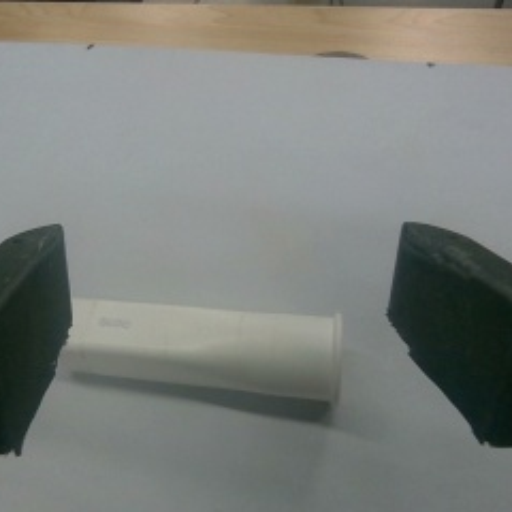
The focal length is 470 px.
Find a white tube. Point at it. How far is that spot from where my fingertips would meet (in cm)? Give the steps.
Where the fingertips would meet: pixel (234, 282), depth ≈ 11.2 cm
White tube: pixel (257, 353), depth ≈ 13.1 cm
Ahead = object depth − fingertip depth = 13.1 − 11.2 = 1.9 cm
Right of the fingertips ≈ 0.8 cm
Down from the fingertips ≈ 2.1 cm
Total distance = √(ahead² + right² + down²) = √(1.9² + 0.8² + 2.1²) = 2.9 cm
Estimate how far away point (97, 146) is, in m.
0.234
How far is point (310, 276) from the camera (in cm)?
17.0
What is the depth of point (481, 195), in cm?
18.2
